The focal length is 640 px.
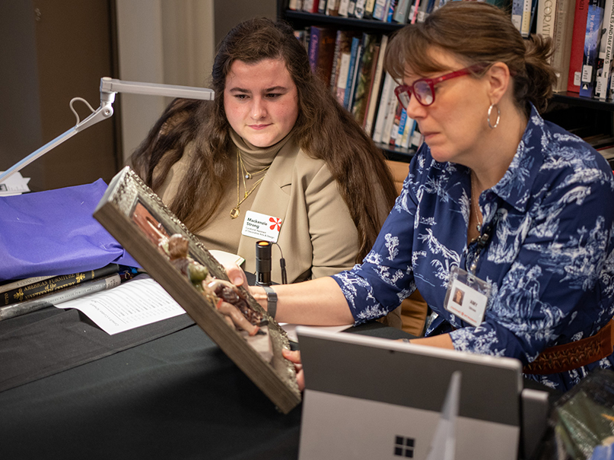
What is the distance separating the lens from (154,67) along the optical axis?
11.0 ft

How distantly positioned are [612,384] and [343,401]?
1.32 feet

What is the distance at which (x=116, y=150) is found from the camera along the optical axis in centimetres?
384

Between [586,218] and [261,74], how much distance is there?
112 centimetres

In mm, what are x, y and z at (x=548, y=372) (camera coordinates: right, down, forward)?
(533, 315, 1390)

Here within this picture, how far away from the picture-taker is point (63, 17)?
334 centimetres

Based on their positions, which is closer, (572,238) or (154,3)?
(572,238)

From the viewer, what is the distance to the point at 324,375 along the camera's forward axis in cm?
94

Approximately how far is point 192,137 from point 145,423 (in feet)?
4.61

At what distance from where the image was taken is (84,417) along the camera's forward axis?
1100 mm

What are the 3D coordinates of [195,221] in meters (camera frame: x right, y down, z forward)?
(-0.37, -0.03, 2.13)

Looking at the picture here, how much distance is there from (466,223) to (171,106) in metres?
1.43

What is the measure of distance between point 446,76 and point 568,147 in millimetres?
308

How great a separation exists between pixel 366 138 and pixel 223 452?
1389 mm

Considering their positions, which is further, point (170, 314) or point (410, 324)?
point (410, 324)

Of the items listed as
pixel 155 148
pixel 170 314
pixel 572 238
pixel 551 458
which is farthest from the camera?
pixel 155 148

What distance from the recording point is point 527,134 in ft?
4.37

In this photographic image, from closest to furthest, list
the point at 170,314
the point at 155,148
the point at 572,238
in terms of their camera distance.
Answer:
1. the point at 572,238
2. the point at 170,314
3. the point at 155,148

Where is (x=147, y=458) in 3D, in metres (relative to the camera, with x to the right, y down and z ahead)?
(-0.25, 0.35, 1.00)

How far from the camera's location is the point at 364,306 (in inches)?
59.5

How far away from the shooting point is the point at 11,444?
1026mm

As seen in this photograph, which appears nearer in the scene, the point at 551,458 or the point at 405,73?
the point at 551,458

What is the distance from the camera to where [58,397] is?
116cm
